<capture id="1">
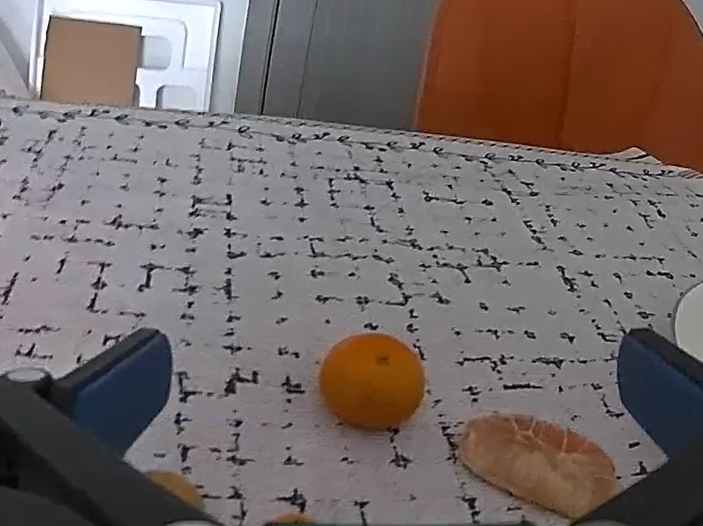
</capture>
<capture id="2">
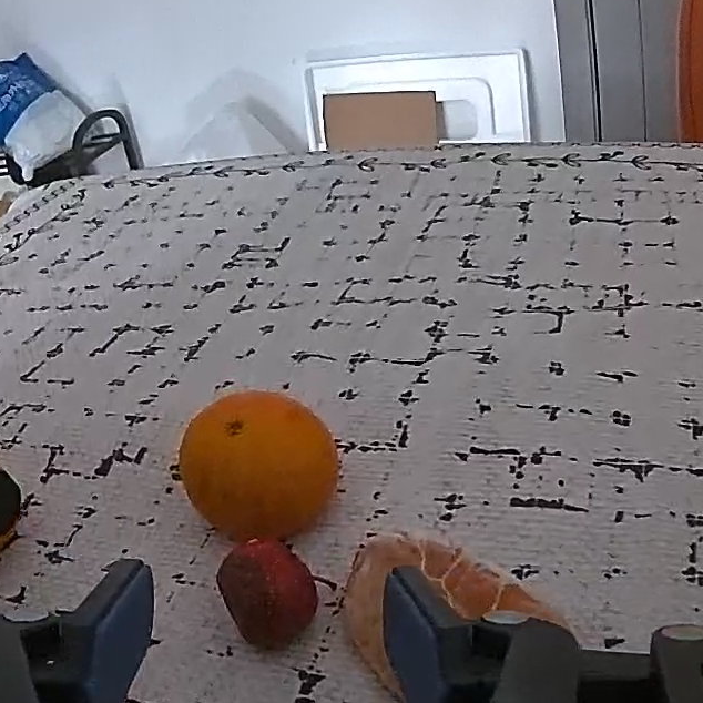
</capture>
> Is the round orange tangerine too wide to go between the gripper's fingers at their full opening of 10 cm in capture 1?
No.
